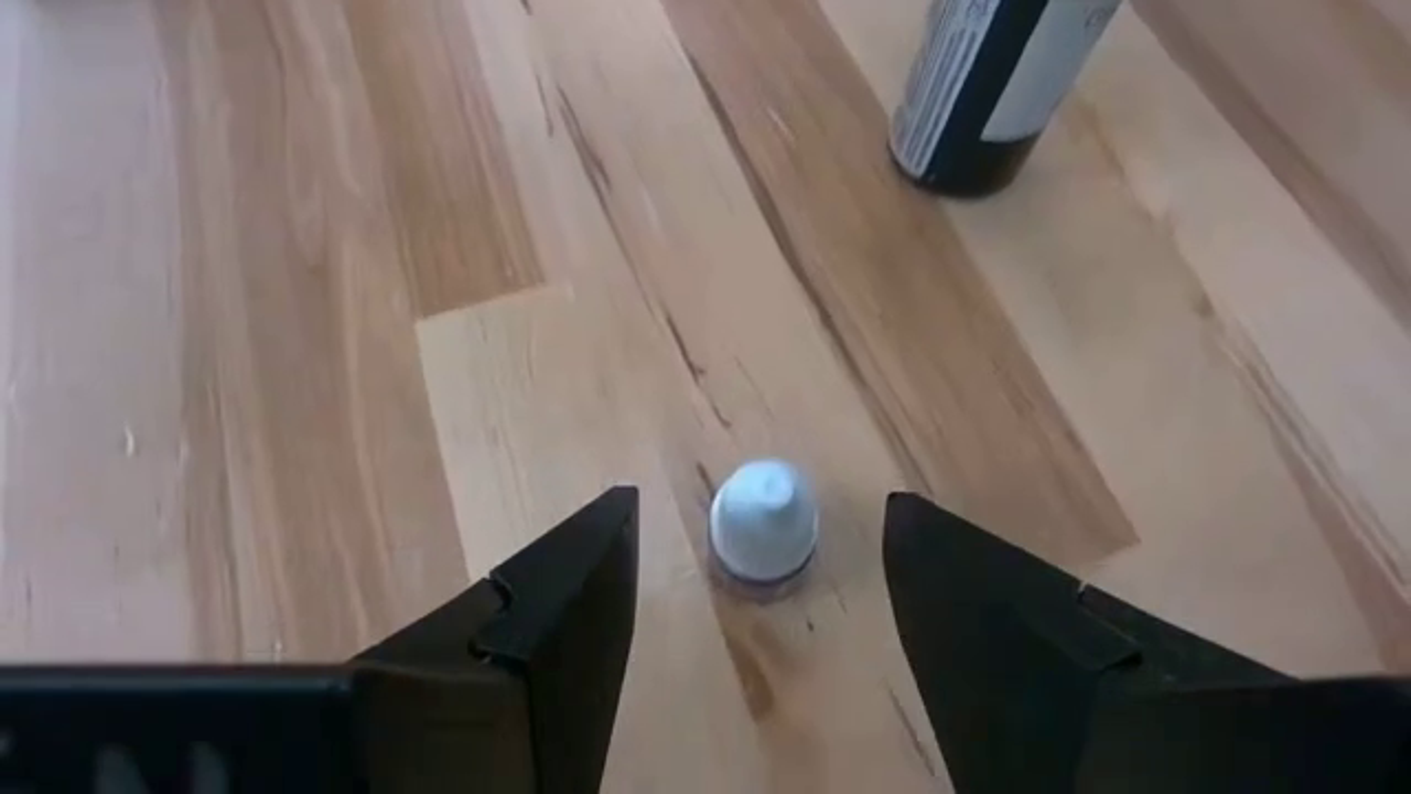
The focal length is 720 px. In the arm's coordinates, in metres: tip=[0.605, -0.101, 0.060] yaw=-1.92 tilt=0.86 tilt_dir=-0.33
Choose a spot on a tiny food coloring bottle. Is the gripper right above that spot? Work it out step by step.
Tiny food coloring bottle: at (763, 526)
Spot straight below the gripper: (776, 528)
Offset right in the picture ≈ -0.003 m
Offset up in the picture ≈ -0.003 m
Picture right, in the arm's axes = (cos(yaw), sin(yaw)) = (cos(-1.92), sin(-1.92)) = (-0.342, -0.940)
Picture up, in the arm's axes = (-sin(yaw), cos(yaw)) = (0.940, -0.342)
Move = offset right × picture right + offset up × picture up = -0.003 × (-0.342, -0.940) + (-0.003) × (0.940, -0.342) = (-0.002, 0.004) m
Target = tip + move = (0.605, -0.101) + (-0.002, 0.004) = (0.603, -0.097) m
Distance to move = √((-0.002)² + 0.004²) = 0.004 m
Lined up (within 0.02 m)? 0.004 < 0.02, so yes
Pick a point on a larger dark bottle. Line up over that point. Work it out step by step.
Larger dark bottle: at (995, 80)
Spot straight below the gripper: (776, 528)
Offset right in the picture ≈ 0.048 m
Offset up in the picture ≈ 0.091 m
Picture right, in the arm's axes = (cos(yaw), sin(yaw)) = (cos(-1.92), sin(-1.92)) = (-0.342, -0.940)
Picture up, in the arm's axes = (-sin(yaw), cos(yaw)) = (0.940, -0.342)
Move = offset right × picture right + offset up × picture up = 0.048 × (-0.342, -0.940) + 0.091 × (0.940, -0.342) = (0.069, -0.076) m
Target = tip + move = (0.605, -0.101) + (0.069, -0.076) = (0.674, -0.177) m
Distance to move = √(0.069² + (-0.076)²) = 0.103 m
Lined up already (within 0.02 m)? 0.103 ≥ 0.02, so no
